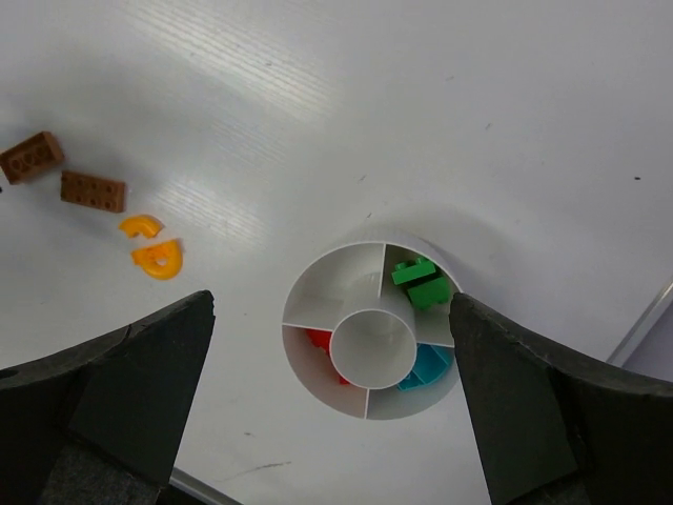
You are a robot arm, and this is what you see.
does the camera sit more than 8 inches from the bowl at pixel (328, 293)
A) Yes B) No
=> A
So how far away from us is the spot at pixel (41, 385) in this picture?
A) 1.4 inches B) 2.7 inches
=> B
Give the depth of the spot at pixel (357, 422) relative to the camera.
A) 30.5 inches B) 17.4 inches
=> B
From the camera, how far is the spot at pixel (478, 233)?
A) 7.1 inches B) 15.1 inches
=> B
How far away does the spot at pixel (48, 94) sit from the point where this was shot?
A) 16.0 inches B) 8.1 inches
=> A
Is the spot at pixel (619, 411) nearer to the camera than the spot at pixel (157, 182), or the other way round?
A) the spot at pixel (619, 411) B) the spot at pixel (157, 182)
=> A
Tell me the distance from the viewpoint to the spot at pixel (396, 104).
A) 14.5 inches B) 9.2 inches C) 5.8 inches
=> A
